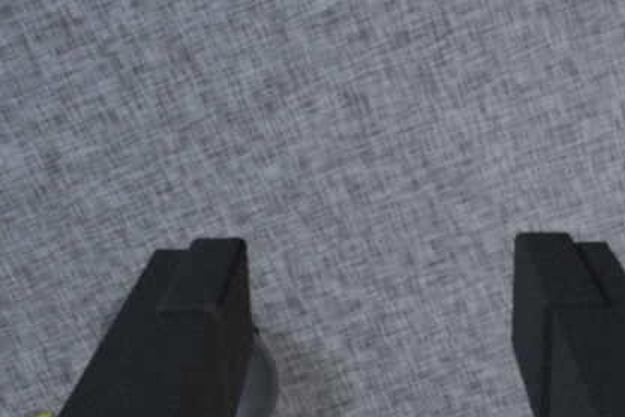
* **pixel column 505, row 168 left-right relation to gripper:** right
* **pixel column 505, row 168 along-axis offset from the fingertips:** 22.3 centimetres
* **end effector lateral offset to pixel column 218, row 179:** 7.3 centimetres to the left
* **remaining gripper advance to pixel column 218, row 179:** 21.9 centimetres
